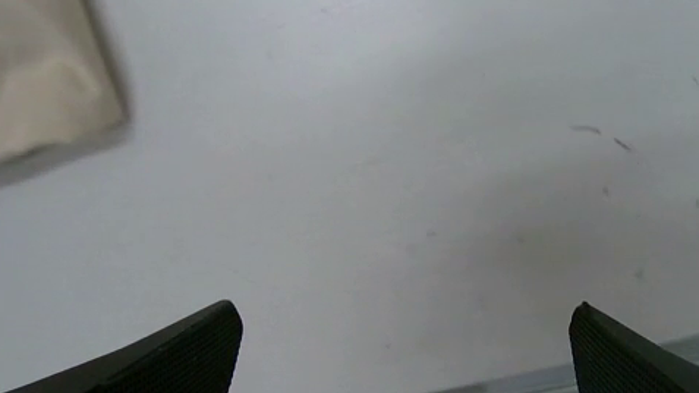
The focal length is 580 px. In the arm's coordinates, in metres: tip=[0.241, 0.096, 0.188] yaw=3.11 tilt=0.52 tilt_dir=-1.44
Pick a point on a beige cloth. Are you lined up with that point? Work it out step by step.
Beige cloth: pixel (34, 81)
Spot straight below the gripper: (446, 162)
Error right in the image: about -0.223 m
Error up in the image: about 0.042 m
Image right, in the arm's axes = (cos(yaw), sin(yaw)) = (cos(3.11), sin(3.11)) = (-1.000, 0.032)
Image up, in the arm's axes = (-sin(yaw), cos(yaw)) = (-0.032, -1.000)
Move = error right * image right + error up * image up = -0.223 * (-1.000, 0.032) + 0.042 * (-0.032, -1.000) = (0.222, -0.049) m
New position = tip + move = (0.241, 0.096) + (0.222, -0.049) = (0.463, 0.047) m
Distance to move = sqrt(0.222^2 + (-0.049)^2) = 0.227 m
Lined up (within 0.02 m)? 0.227 >= 0.02, so no
